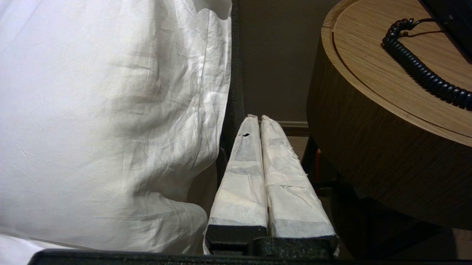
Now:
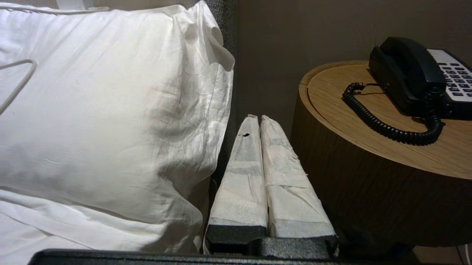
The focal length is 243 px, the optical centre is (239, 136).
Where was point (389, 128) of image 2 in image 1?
[456, 90]
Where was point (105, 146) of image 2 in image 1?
[51, 166]
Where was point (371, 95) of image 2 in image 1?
[423, 37]
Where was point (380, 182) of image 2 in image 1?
[436, 168]
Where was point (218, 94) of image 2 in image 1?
[212, 55]
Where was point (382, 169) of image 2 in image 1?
[444, 154]
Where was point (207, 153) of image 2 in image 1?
[204, 139]
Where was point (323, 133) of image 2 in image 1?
[358, 101]
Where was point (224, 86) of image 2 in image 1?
[220, 43]
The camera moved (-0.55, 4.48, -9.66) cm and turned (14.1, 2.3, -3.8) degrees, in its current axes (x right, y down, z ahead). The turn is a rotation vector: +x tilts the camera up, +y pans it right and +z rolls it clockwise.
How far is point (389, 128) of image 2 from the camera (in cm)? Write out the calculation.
Match in image 1: (456, 90)
Lens distortion: small
Without the rotation = (456, 90) rotated by (-14.1, -2.3, 3.8) degrees = (438, 164)
Parallax in x = 438 - 389 = 49 px
Pixels from centre = 438 - 239 = 199 px
Depth = (focal length * move right - pixels from centre * move ahead) / parallax = (243 * (-0.55) - 199 * (-9.66)) / 49 = (-133.65 - (-1922.34)) / 49 = 1788.69 / 49 = 36.5 cm
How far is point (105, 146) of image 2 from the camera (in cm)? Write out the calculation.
Match in image 1: (51, 166)
Lens distortion: small
Without the rotation = (51, 166) rotated by (-14.1, -2.3, 3.8) degrees = (19, 218)
Parallax in x = 19 - 105 = -86 px
Pixels from centre = 19 - 239 = -220 px
Depth = (focal length * move right - pixels from centre * move ahead) / parallax = (243 * (-0.55) - (-220) * (-9.66)) / (-86) = (-133.65 - 2125.2) / (-86) = -2258.85 / (-86) = 26.3 cm
